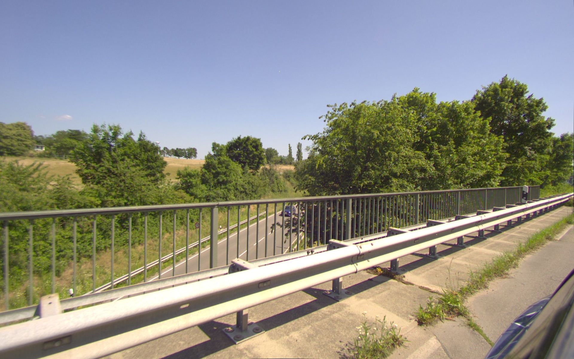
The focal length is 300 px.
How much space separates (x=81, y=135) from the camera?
26546mm

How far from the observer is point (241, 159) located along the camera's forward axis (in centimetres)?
5871

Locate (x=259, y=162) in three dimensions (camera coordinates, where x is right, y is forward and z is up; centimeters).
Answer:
(-495, 6107, 262)

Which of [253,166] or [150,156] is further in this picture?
[253,166]

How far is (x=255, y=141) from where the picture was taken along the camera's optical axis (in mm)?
61178

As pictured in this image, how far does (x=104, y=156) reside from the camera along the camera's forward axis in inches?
1116

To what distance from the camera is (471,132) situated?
14.7 metres

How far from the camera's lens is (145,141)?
32702 mm

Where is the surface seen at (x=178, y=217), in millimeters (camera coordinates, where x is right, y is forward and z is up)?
(-12250, 34648, -4661)

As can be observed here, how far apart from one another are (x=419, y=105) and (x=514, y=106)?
394 inches

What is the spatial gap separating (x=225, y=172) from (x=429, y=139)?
37717mm

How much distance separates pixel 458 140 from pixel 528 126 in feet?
31.1

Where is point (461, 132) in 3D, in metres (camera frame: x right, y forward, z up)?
(9.23, 15.40, 2.19)

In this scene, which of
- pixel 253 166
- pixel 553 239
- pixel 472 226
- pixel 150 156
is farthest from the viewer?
pixel 253 166

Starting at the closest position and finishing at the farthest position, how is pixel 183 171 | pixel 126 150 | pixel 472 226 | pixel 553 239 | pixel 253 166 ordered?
pixel 472 226, pixel 553 239, pixel 126 150, pixel 183 171, pixel 253 166

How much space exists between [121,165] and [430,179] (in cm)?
2600

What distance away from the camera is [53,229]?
2142 centimetres

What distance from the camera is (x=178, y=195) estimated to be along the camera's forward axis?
3692 cm

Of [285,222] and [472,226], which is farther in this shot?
[285,222]

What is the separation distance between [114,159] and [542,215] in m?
31.2

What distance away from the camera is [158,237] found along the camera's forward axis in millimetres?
29666

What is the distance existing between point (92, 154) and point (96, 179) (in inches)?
93.0

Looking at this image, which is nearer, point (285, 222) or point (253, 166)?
point (285, 222)
